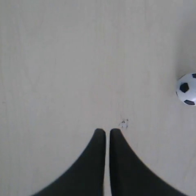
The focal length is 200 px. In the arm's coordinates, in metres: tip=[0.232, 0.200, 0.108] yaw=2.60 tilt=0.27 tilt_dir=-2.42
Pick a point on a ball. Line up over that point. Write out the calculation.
Ball: at (193, 89)
Spot straight below the gripper: (100, 107)
Gap right in the picture ~ 0.089 m
Gap up in the picture ~ 0.027 m
Picture right, in the arm's axes = (cos(yaw), sin(yaw)) = (cos(2.60), sin(2.60)) = (-0.857, 0.516)
Picture up, in the arm's axes = (-sin(yaw), cos(yaw)) = (-0.516, -0.857)
Move = gap right * picture right + gap up * picture up = 0.089 * (-0.857, 0.516) + 0.027 * (-0.516, -0.857) = (-0.090, 0.023) m
Target = tip + move = (0.232, 0.200) + (-0.090, 0.023) = (0.142, 0.223) m
Distance to move = sqrt((-0.090)**2 + 0.023**2) = 0.093 m
Already lined up (within 0.02 m)? 0.093 >= 0.02, so no
